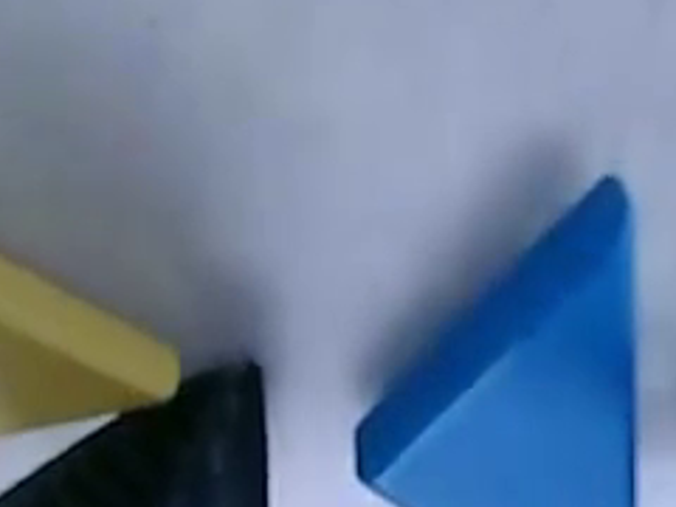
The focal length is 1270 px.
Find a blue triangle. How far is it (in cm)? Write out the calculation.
Pixel: (542, 429)
Opposite edges: (367, 413), (634, 411)
Apparent span = sqrt((634 - 367)**2 + (413 - 411)**2) = 267 px
Physical span ~ 2.7 cm
Distance = focal length * physical span / apparent span = 1270 * 2.7 / 267 = 12.8 cm
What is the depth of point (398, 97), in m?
0.117
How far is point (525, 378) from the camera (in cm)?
12.3
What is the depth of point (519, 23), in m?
0.114
